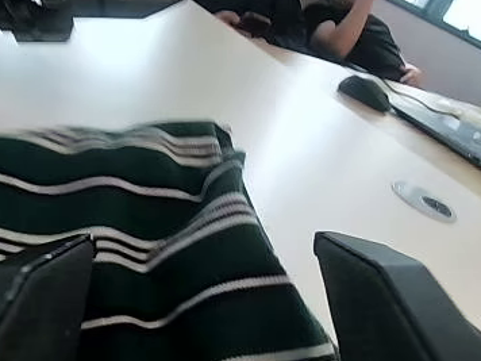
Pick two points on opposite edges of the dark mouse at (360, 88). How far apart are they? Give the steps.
Real size ≈ 8.3 cm
Edge pixels: (343, 80), (390, 102)
Apparent size = √((390 - 343)² + (102 - 80)²) = 52 px
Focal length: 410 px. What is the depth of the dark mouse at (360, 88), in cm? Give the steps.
Depth = focal length · real size / apparent size = 410 · 8.3 / 52 = 65.4 cm
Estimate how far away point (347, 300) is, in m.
0.082
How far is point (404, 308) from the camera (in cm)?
6.4
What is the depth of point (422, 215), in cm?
32.9
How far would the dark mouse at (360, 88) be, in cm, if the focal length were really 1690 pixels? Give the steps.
Depth = focal length · real size / apparent size = 1690 · 8.3 / 52 = 269.8 cm
